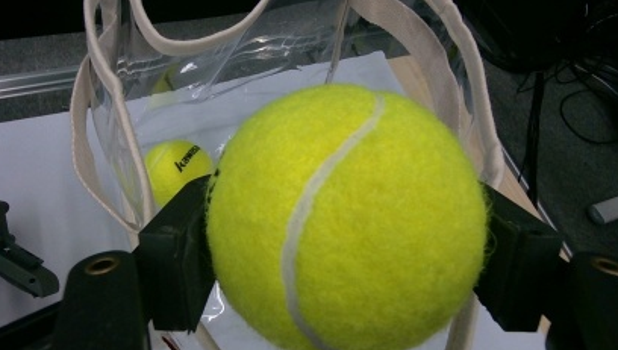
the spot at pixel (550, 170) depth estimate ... 1.230 metres.
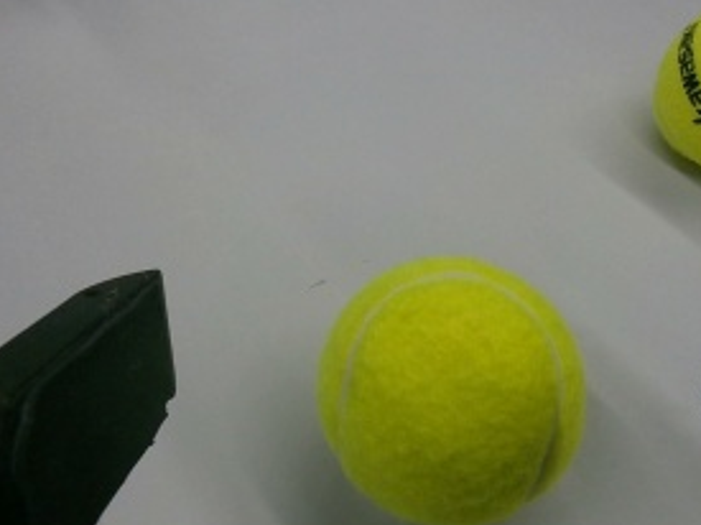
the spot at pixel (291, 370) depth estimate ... 0.182 metres.
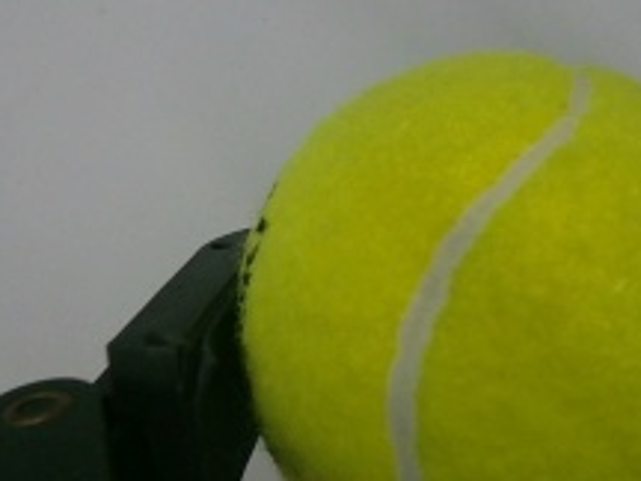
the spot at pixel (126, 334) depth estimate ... 0.075 metres.
